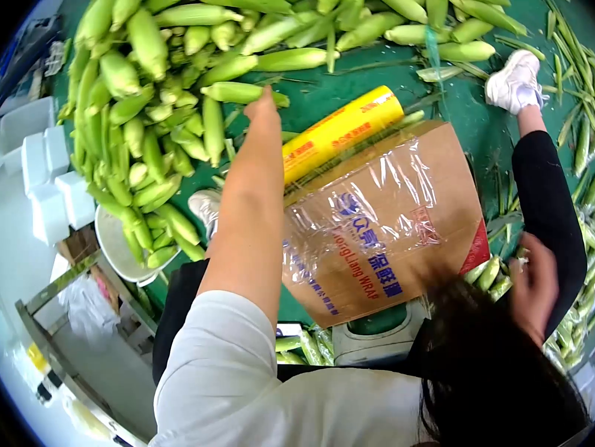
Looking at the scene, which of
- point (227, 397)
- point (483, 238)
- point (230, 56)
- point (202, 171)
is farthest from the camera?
point (202, 171)

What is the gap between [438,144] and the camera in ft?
0.976

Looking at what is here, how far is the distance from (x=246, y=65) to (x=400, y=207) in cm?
49.1

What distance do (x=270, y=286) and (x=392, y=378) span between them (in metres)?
0.168

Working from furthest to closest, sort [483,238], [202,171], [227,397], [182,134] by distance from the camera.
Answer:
[202,171] → [182,134] → [483,238] → [227,397]

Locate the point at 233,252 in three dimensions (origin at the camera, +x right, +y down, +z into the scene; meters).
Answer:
(-0.067, 0.030, 0.231)

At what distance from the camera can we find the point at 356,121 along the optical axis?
435 millimetres

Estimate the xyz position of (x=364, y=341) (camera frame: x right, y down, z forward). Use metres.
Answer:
(0.147, 0.268, 0.452)

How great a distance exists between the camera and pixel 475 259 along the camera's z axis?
35.7cm

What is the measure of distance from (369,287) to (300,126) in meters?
0.416

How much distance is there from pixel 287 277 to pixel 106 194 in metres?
0.714

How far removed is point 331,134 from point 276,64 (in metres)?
0.231

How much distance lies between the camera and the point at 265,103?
429mm

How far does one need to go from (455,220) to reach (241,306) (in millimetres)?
378

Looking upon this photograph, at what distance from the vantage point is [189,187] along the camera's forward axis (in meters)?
0.694

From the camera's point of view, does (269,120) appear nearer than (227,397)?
No

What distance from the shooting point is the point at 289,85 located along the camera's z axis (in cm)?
50.8

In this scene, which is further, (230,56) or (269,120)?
(230,56)

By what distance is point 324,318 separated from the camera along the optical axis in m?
0.488

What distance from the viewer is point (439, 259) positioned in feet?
1.257

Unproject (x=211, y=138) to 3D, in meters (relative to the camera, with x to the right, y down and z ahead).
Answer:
(-0.234, -0.225, 0.553)

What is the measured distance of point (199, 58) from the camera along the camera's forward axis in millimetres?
373

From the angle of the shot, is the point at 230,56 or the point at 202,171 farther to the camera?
the point at 202,171
